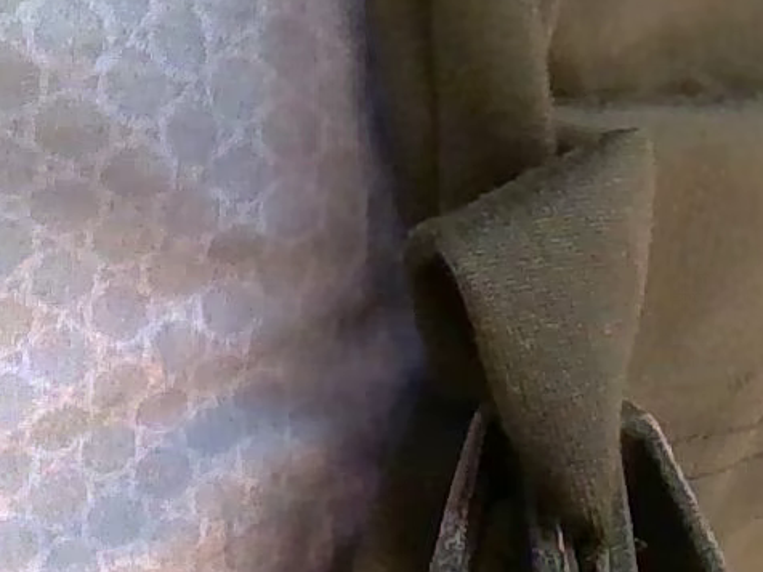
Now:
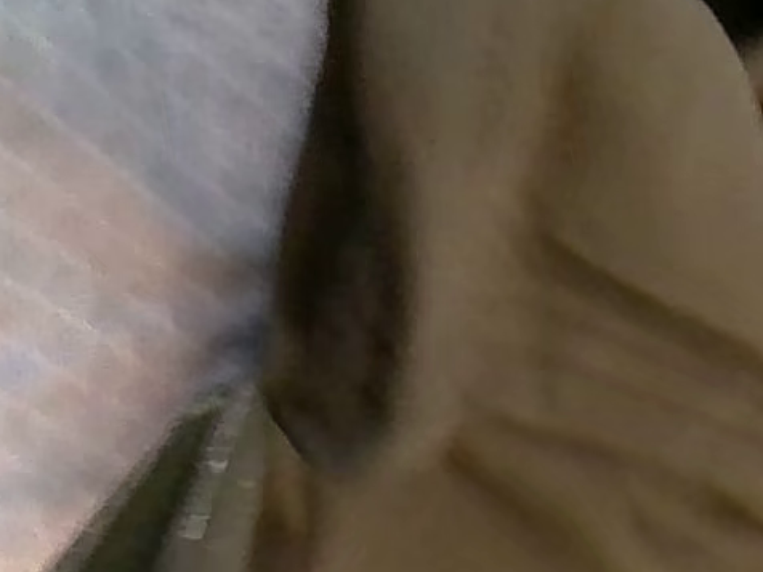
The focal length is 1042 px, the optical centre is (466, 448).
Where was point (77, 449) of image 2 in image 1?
[84, 485]
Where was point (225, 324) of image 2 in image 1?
[272, 321]
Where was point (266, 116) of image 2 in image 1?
[324, 45]
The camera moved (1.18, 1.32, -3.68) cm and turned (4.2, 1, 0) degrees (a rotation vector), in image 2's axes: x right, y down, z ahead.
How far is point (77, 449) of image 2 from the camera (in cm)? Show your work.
In image 1: (84, 485)
Lens distortion: small
Corrected for the turn = (84, 485) rotated by (-4.2, -1, 0) degrees = (61, 562)
Shift in y = 562 - 449 = 113 px
Pixels from centre = 562 - 448 = 114 px
Depth = (focal length × move down - pixels from centre × move ahead) / shift = (1042 × 1.32 - 114 × (-3.68)) / 113 = (1375.44 - (-419.52)) / 113 = 1794.96 / 113 = 15.9 cm
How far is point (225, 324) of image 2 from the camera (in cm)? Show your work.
In image 1: (272, 321)
Lens distortion: small
Corrected for the turn = (272, 321) rotated by (-4.2, -1, 0) degrees = (254, 398)
Shift in y = 398 - 324 = 74 px
Pixels from centre = 398 - 448 = -50 px
Depth = (focal length × move down - pixels from centre × move ahead) / shift = (1042 × 1.32 - (-50) × (-3.68)) / 74 = (1375.44 - 184) / 74 = 1191.44 / 74 = 16.1 cm
